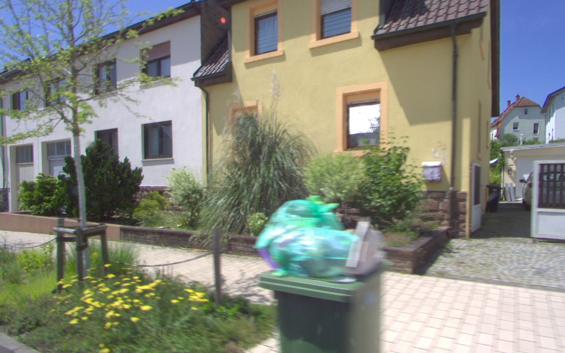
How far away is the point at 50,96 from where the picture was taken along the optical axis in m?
4.30

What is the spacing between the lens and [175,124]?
12.7 meters

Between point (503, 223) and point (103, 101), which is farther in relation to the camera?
point (503, 223)

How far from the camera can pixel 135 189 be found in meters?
11.1

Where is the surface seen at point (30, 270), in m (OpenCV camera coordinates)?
(-4.32, 1.57, 6.13)

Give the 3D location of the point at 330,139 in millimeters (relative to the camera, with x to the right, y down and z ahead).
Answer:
(1289, -952, 9205)

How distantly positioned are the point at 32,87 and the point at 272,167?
4459mm

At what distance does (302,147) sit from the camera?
8.80 m

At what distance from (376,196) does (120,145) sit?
11.9m

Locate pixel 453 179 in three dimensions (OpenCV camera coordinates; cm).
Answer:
(374, 5, 733)

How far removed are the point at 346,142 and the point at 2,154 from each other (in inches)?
860

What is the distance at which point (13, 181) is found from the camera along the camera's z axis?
20521 millimetres

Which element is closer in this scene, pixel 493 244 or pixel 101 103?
pixel 101 103

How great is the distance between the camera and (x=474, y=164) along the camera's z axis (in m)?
7.44

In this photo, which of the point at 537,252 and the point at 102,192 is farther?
the point at 102,192

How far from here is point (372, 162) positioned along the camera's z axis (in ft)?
22.5

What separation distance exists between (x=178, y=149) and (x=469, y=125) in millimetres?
9424

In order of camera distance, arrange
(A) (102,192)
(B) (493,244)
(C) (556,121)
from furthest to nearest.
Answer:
(C) (556,121), (A) (102,192), (B) (493,244)

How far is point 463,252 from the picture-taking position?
6273mm

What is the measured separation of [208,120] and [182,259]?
5793 millimetres

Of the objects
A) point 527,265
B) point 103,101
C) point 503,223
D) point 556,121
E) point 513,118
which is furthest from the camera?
point 513,118

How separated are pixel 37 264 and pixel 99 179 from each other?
3929 millimetres

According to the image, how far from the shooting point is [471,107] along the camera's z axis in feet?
23.9
